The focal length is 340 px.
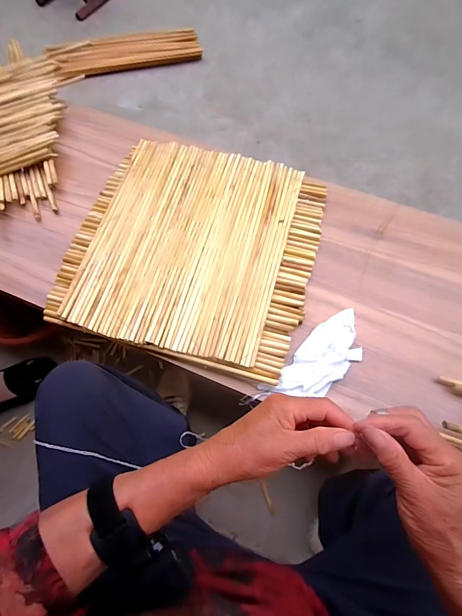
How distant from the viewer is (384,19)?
1350mm

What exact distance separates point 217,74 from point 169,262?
0.96 metres

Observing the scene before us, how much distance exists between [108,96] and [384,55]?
0.98m

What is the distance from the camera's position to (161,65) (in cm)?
120.5

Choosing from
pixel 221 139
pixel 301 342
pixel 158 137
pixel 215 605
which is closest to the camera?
pixel 215 605

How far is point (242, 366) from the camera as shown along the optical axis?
21.36 inches

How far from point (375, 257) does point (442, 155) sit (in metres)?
0.68

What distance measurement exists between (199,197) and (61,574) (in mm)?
618

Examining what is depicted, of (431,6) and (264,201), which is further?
(431,6)

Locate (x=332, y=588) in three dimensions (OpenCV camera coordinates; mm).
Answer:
(117, 326, 378)

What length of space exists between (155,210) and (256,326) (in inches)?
12.12

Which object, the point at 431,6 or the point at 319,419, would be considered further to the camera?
the point at 431,6

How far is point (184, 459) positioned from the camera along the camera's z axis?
27.7 cm

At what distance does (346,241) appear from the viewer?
2.213ft

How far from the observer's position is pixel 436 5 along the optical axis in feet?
4.42

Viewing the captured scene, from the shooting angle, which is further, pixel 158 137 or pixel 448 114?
pixel 448 114

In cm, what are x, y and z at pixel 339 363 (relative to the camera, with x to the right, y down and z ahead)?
(17.8, 9.2, 56.0)

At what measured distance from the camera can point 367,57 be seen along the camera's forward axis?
1287mm

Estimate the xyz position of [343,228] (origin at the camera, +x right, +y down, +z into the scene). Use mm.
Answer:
(219, -153, 687)

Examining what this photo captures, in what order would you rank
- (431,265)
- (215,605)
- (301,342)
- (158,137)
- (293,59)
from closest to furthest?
(215,605), (301,342), (431,265), (158,137), (293,59)

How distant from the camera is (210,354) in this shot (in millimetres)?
548

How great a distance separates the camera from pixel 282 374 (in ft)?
1.81

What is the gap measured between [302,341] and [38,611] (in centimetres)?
47.0
